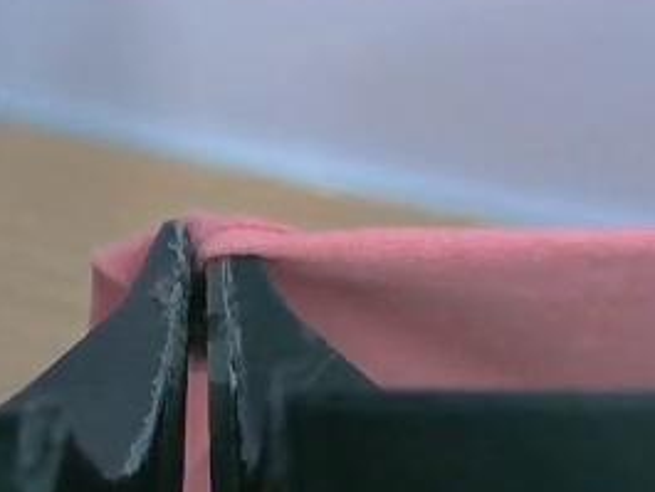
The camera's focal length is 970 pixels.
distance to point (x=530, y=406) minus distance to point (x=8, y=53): -823 millimeters.
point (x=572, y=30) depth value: 801 millimeters.
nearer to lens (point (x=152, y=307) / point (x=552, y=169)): Point (x=152, y=307).
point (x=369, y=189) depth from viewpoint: 929 millimeters.
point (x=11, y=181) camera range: 829 millimeters.
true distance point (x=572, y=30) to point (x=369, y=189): 239 millimeters.
